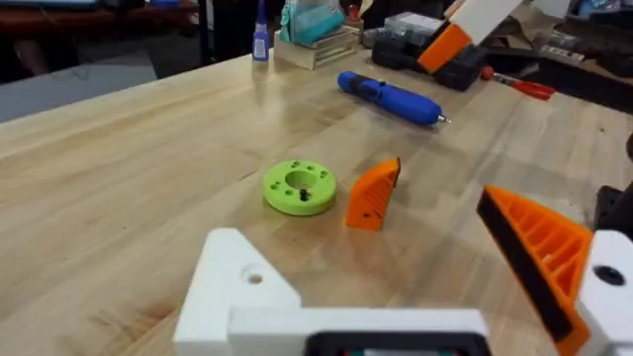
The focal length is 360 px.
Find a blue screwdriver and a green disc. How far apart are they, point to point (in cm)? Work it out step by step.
Blue screwdriver: pixel (401, 102), depth ≈ 61.9 cm
Green disc: pixel (304, 188), depth ≈ 44.7 cm
Offset across the image ≈ 21.7 cm
Depth offset = 61.9 - 44.7 = 17.2 cm
Distance = √(offset across the image² + depth offset²) = √(21.7² + 17.2²) = 27.7 cm
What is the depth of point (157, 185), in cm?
42.6
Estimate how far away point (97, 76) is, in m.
1.36
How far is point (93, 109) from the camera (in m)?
0.55
